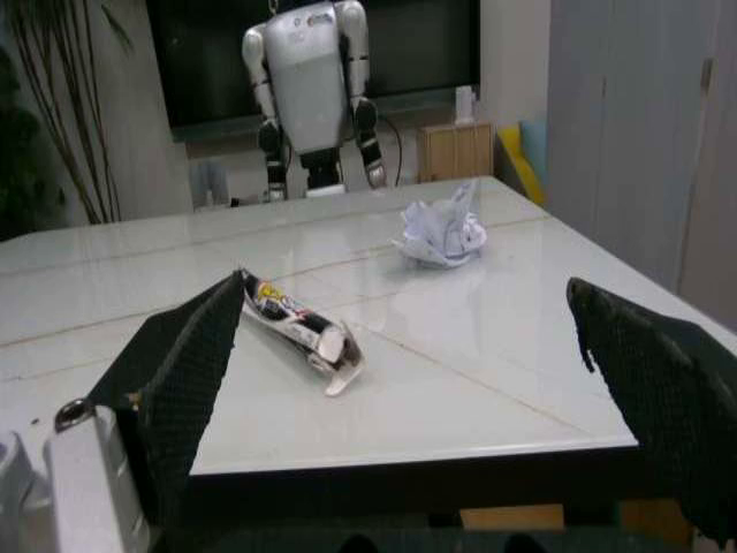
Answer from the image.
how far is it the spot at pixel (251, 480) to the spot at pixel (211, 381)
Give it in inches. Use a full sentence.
In the real scene, the spot at pixel (251, 480) and the spot at pixel (211, 381) are separated by 6.5in, point to point.

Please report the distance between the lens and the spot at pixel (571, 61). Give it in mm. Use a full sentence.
Measured from the camera, the spot at pixel (571, 61) is 1398mm away.

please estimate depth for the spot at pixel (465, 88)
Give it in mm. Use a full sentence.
The distance between the lens and the spot at pixel (465, 88) is 2176mm.

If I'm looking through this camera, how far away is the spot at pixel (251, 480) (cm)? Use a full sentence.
The range from the camera to the spot at pixel (251, 480) is 23.7cm.

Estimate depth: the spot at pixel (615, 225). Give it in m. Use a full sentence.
From where the picture was taken, the spot at pixel (615, 225) is about 1.189m away.

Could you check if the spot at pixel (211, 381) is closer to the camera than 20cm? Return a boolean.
True

